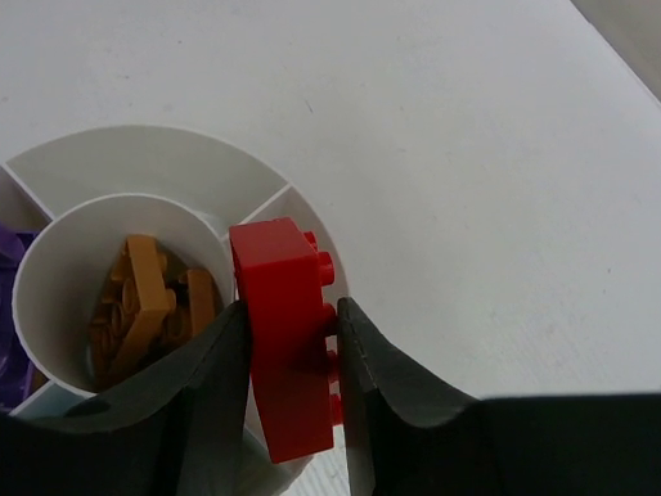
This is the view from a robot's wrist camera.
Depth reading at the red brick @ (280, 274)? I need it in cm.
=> 12.7
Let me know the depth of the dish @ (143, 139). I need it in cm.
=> 19.7
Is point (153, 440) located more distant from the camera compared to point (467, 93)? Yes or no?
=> No
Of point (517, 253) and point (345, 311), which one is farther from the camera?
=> point (517, 253)
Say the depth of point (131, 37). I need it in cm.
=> 31.8
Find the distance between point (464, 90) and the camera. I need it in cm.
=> 37.0
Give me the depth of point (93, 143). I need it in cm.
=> 19.0
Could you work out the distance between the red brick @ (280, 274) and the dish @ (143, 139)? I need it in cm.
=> 10.5
